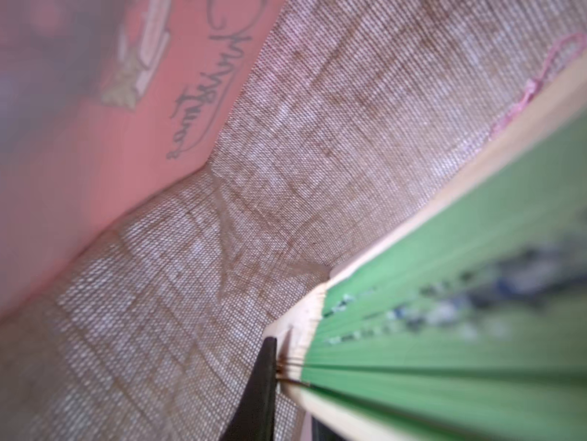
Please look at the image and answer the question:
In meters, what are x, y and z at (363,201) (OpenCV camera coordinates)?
(0.059, -0.015, 0.207)

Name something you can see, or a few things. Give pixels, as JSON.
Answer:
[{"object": "closed fan", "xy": [482, 305]}]

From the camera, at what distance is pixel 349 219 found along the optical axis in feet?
0.720

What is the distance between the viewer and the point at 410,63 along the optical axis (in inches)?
5.78

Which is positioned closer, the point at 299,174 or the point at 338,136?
the point at 338,136

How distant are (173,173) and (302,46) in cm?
12.3

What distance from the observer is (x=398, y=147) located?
0.176 m

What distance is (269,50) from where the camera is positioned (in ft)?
0.549

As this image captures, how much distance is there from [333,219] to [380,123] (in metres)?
0.086

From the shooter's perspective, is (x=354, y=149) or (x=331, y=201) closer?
(x=354, y=149)

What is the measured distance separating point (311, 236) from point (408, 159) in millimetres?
107

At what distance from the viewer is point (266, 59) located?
0.558 ft

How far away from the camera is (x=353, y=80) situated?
164 mm

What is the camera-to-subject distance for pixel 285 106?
18.4 cm

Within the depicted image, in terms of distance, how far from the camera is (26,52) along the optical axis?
0.066m

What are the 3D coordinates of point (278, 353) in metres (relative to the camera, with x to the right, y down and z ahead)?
(-0.006, 0.047, 0.095)

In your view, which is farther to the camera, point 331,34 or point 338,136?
point 338,136

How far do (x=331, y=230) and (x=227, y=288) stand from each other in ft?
0.337
